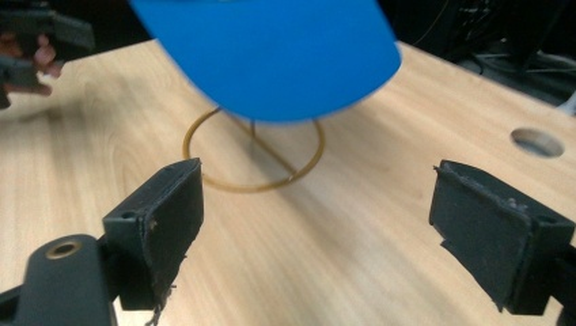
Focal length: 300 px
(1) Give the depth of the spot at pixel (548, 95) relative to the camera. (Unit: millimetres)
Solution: Close to 1430 millimetres.
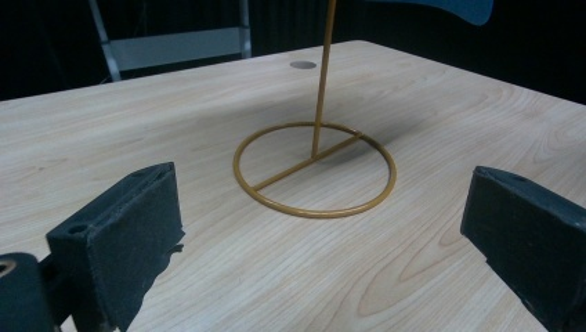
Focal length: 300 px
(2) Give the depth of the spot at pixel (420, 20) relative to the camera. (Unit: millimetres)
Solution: Close to 1285 millimetres.
